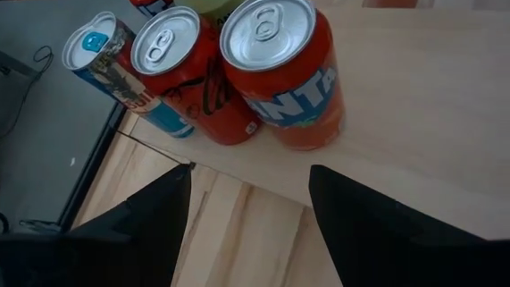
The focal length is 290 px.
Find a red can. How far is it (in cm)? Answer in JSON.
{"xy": [175, 54], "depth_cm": 18.0}
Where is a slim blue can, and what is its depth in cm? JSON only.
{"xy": [96, 55], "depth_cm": 19.7}
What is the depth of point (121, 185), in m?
0.502
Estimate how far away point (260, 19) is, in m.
0.163
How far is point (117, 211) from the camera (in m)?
0.068
